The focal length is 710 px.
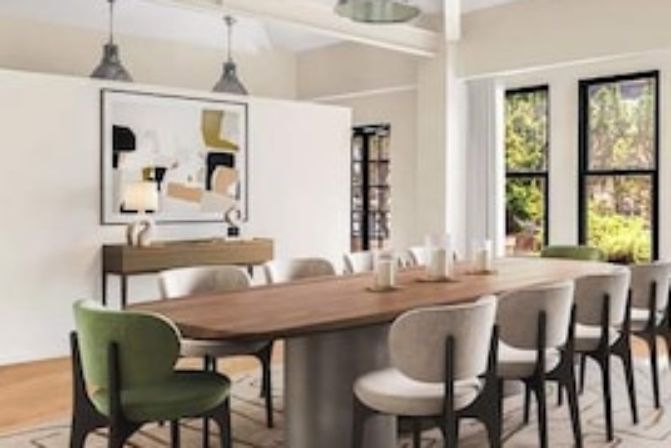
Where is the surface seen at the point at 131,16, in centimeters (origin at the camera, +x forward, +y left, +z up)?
(846, 227, 239)

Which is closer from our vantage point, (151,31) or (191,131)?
(191,131)

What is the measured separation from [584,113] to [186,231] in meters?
4.06

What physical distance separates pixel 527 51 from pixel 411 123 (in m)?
1.93

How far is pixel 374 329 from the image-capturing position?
3.40 metres

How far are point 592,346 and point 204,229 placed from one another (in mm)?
4440

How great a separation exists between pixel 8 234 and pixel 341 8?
3.31 metres

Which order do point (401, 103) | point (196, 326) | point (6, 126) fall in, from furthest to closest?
point (401, 103)
point (6, 126)
point (196, 326)

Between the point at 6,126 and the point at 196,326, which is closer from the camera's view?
the point at 196,326

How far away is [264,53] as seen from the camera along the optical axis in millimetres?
9751

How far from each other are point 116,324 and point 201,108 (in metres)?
4.62

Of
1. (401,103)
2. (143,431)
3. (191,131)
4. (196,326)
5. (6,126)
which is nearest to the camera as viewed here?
(196,326)

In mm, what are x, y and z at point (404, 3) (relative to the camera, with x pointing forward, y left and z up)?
(4013, -415, 1268)

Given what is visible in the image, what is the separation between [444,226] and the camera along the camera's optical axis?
25.8 ft

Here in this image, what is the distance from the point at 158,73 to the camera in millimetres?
8931

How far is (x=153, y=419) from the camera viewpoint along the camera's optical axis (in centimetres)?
257

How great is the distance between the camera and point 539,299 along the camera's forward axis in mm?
2894

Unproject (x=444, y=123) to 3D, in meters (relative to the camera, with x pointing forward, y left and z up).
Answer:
(7.73, -1.25, 1.12)

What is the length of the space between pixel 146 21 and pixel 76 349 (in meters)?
6.65

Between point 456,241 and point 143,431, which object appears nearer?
point 143,431

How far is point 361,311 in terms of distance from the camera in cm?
281

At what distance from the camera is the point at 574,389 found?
3.11 m

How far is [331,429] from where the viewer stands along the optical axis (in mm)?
3256
